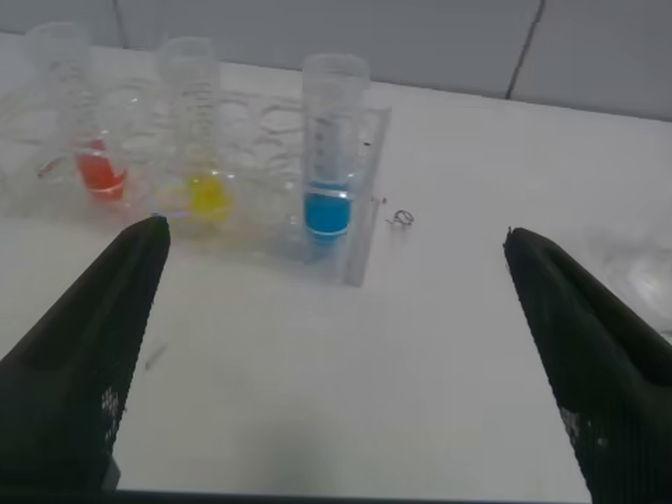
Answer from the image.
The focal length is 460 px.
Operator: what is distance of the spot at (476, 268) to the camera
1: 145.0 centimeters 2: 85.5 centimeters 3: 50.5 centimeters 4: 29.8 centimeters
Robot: 4
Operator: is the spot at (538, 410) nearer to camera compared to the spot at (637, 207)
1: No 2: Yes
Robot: 2
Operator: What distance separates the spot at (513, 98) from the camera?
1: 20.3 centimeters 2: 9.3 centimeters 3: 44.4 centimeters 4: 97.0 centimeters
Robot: 3
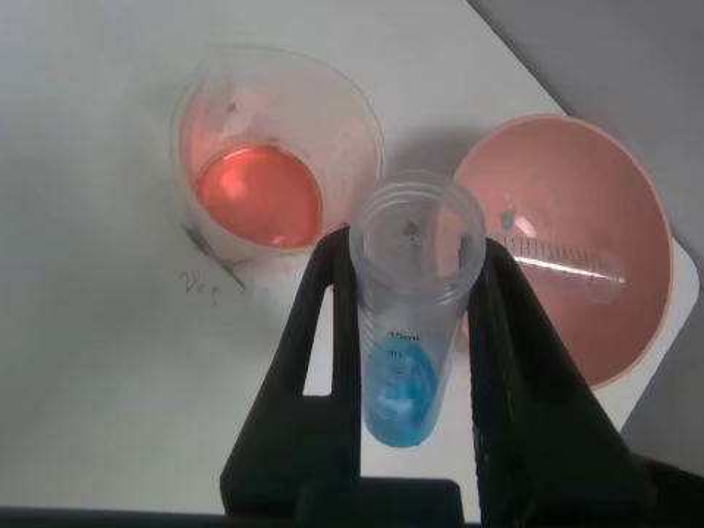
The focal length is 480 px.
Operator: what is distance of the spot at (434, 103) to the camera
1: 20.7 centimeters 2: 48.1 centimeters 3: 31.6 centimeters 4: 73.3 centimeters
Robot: 3
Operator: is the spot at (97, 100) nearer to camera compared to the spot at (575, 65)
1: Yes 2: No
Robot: 1
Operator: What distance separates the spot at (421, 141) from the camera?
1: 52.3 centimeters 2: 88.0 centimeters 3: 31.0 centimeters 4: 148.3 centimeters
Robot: 3
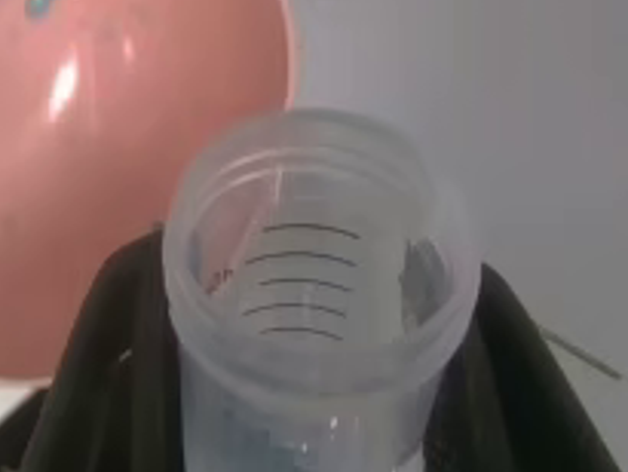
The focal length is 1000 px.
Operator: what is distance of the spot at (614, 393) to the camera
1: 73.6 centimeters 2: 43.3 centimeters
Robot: 2
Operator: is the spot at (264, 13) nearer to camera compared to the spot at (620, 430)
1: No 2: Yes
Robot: 2
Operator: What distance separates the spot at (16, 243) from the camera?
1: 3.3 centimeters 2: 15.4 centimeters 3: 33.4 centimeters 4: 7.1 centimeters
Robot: 3
